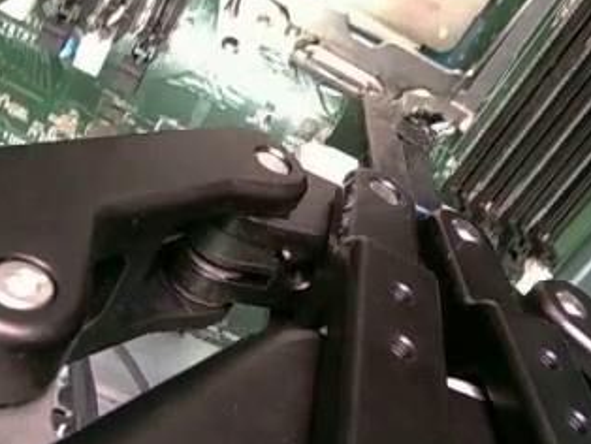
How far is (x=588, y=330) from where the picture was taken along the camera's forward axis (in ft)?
0.374

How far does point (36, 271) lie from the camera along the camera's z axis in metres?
0.071

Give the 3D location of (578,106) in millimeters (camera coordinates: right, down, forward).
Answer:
(76, -31, 196)

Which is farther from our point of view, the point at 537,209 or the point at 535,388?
the point at 537,209

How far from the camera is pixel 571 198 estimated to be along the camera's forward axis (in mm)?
211

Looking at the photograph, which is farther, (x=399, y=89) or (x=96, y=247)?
(x=399, y=89)

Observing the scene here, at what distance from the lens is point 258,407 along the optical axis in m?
0.074

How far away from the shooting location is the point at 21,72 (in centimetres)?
20.9

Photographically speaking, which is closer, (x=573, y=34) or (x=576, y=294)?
(x=576, y=294)

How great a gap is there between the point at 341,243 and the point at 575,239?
0.137m

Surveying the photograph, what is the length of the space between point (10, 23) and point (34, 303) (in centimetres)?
15.7

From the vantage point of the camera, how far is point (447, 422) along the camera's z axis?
0.248ft

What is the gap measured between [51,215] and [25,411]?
2.0 cm

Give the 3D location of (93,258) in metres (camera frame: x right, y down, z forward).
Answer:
(-0.021, 0.004, 0.078)

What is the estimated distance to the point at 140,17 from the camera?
7.60 inches

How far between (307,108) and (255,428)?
0.473ft

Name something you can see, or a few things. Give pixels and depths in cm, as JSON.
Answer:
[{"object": "cpu cover", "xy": [366, 76], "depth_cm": 19.4}]

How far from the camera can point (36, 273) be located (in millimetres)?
71
